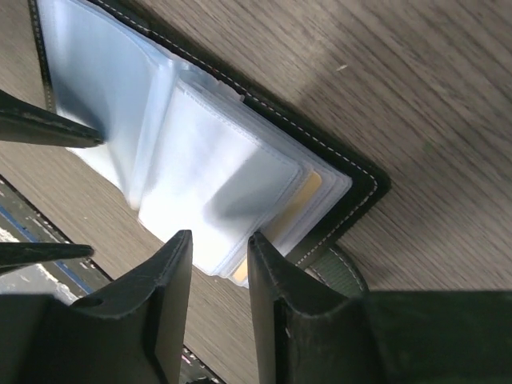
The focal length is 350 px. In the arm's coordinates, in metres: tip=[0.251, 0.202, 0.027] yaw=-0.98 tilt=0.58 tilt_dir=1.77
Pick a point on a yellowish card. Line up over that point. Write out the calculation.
Yellowish card: at (298, 202)
Where the gripper would land: (223, 231)
Offset right in the image ≈ 0.031 m
Offset up in the image ≈ 0.028 m
Image right, in the arm's axes = (cos(yaw), sin(yaw)) = (cos(-0.98), sin(-0.98)) = (0.557, -0.830)
Image up, in the arm's axes = (-sin(yaw), cos(yaw)) = (0.830, 0.557)
Move = offset right × image right + offset up × image up = 0.031 × (0.557, -0.830) + 0.028 × (0.830, 0.557) = (0.041, -0.010) m
New position = tip + move = (0.251, 0.202) + (0.041, -0.010) = (0.292, 0.192) m
Distance to move = √(0.041² + (-0.010)²) = 0.042 m
Already lined up (within 0.02 m)? 0.042 ≥ 0.02, so no
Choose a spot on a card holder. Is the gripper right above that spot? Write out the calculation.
Card holder: at (369, 184)
Where the gripper would land: (223, 231)
Offset right in the image ≈ 0.051 m
Offset up in the image ≈ 0.038 m
Image right, in the arm's axes = (cos(yaw), sin(yaw)) = (cos(-0.98), sin(-0.98)) = (0.557, -0.830)
Image up, in the arm's axes = (-sin(yaw), cos(yaw)) = (0.830, 0.557)
Move = offset right × image right + offset up × image up = 0.051 × (0.557, -0.830) + 0.038 × (0.830, 0.557) = (0.060, -0.021) m
New position = tip + move = (0.251, 0.202) + (0.060, -0.021) = (0.311, 0.181) m
Distance to move = √(0.060² + (-0.021)²) = 0.064 m
Lined up (within 0.02 m)? 0.064 ≥ 0.02, so no
